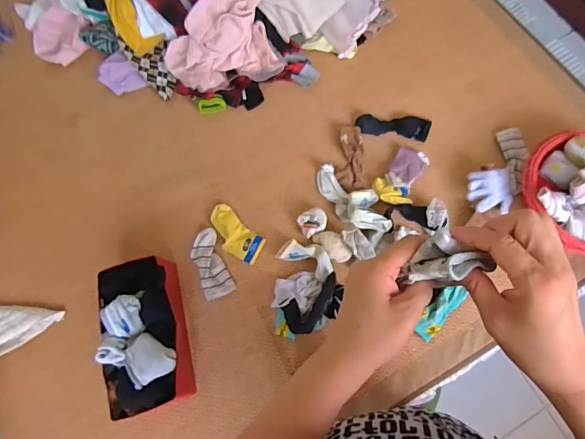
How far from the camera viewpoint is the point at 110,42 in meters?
1.100

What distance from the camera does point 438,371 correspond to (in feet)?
2.644

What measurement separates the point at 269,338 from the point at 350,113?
22.09 inches

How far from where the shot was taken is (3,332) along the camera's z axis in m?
0.953

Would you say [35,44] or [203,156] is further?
[35,44]

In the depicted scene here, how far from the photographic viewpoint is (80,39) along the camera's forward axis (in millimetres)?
1109

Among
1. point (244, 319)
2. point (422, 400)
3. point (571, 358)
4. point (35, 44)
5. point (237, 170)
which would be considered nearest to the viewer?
point (571, 358)

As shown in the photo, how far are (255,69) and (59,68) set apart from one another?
1.761 feet

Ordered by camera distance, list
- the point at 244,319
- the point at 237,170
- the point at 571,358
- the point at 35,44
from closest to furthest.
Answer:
1. the point at 571,358
2. the point at 244,319
3. the point at 237,170
4. the point at 35,44

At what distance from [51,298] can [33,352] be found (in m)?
0.113

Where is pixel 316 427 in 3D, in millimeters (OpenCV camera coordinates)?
(21, 165, 335)

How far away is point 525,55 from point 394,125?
416mm

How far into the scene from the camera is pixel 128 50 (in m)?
1.086

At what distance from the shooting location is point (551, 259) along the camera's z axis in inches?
10.79

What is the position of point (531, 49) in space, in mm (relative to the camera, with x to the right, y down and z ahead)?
(635, -453, 965)

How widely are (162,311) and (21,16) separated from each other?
939mm

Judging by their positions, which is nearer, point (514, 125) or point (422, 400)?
point (422, 400)

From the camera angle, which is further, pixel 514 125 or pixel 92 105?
pixel 92 105

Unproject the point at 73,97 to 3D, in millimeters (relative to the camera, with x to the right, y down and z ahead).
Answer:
(-570, -327, 1118)

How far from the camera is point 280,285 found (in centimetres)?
87.4

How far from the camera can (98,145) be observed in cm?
108.5

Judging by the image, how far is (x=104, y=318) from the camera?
82.7 centimetres

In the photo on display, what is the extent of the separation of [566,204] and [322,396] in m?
0.685
